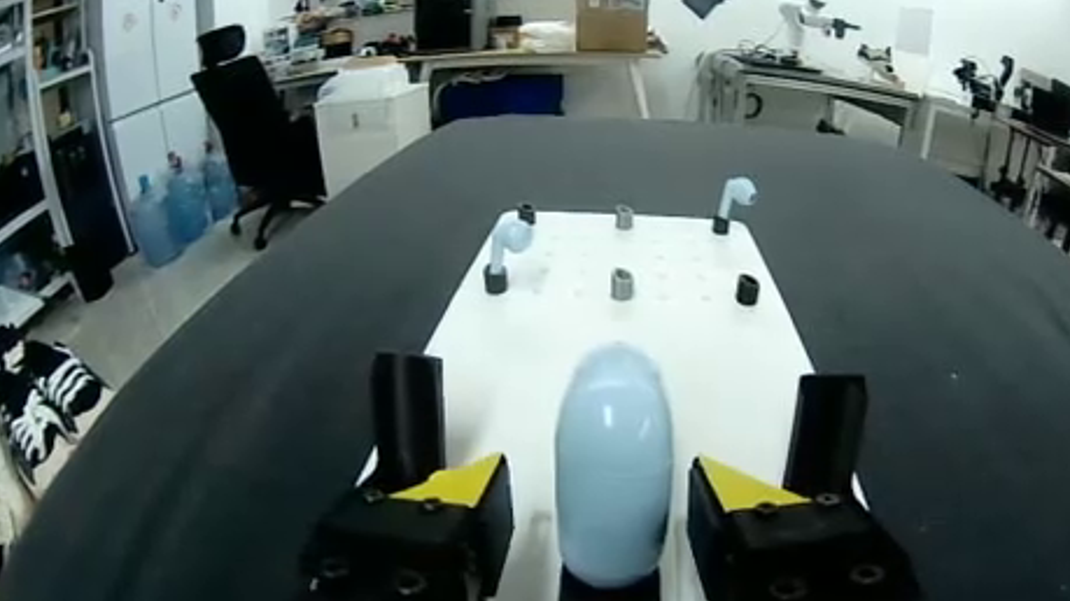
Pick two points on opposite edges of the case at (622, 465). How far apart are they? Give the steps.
Real span ≈ 2.2 cm
Endpoints: (555, 465), (672, 465)
Span in pixels = 672 − 555 = 117 px
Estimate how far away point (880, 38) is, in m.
2.560
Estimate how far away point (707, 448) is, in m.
0.151
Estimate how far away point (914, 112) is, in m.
2.095
